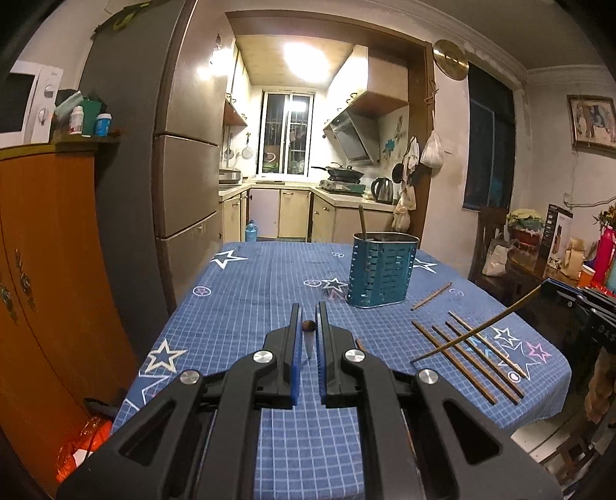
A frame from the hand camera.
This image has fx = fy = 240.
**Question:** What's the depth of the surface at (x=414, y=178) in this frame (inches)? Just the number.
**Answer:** 58

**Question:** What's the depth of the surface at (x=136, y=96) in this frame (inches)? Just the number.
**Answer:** 20

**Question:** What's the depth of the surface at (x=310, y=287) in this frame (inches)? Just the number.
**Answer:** 21

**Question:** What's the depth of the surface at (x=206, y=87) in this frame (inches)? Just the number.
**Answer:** 29

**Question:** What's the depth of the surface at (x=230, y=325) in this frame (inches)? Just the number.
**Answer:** 15

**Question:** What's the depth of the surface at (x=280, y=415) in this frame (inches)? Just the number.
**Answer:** 9

